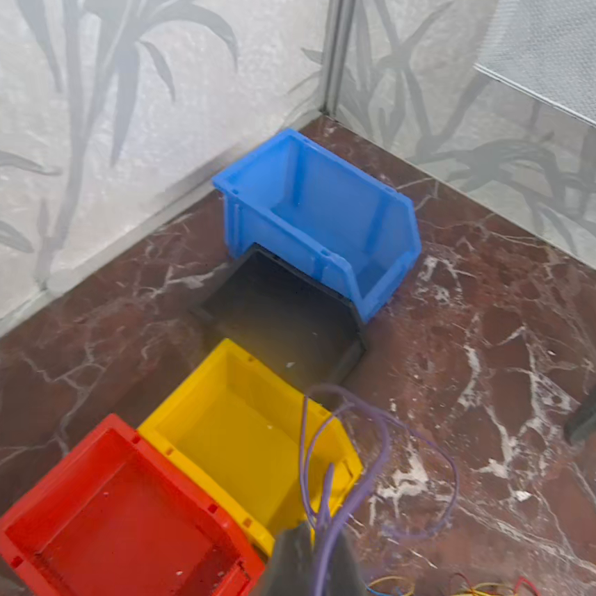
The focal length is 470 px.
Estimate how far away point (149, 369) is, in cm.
53.5
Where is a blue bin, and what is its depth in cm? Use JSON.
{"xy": [308, 207], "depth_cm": 71.2}
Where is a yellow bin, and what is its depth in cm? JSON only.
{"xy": [224, 427], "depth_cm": 50.4}
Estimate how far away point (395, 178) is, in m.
0.811
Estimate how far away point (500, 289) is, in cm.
68.5
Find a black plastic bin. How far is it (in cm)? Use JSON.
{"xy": [270, 309], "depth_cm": 60.3}
